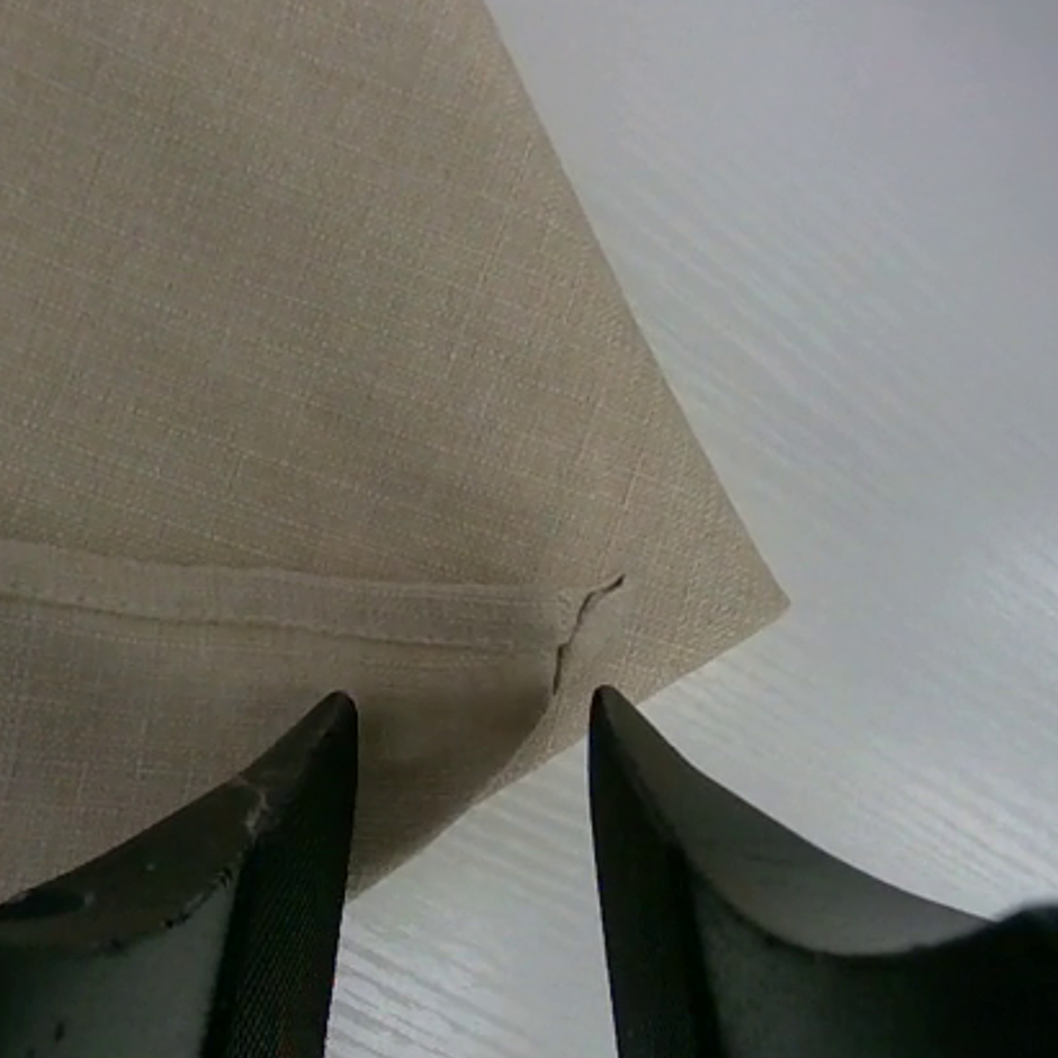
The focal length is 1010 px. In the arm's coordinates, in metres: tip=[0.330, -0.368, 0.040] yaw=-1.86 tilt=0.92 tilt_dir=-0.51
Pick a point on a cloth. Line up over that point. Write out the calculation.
Cloth: at (184, 299)
Going straight down, the gripper lands at: (426, 697)
Error right in the picture ~ -0.040 m
Error up in the picture ~ 0.065 m
Picture right, in the arm's axes = (cos(yaw), sin(yaw)) = (cos(-1.86), sin(-1.86)) = (-0.285, -0.958)
Picture up, in the arm's axes = (-sin(yaw), cos(yaw)) = (0.958, -0.285)
Move = error right * picture right + error up * picture up = -0.040 * (-0.285, -0.958) + 0.065 * (0.958, -0.285) = (0.074, 0.020) m
New position = tip + move = (0.330, -0.368) + (0.074, 0.020) = (0.404, -0.348) m
Length of the move = sqrt(0.074**2 + 0.020**2) = 0.077 m
Already lined up (within 0.02 m)? 0.077 >= 0.02, so no
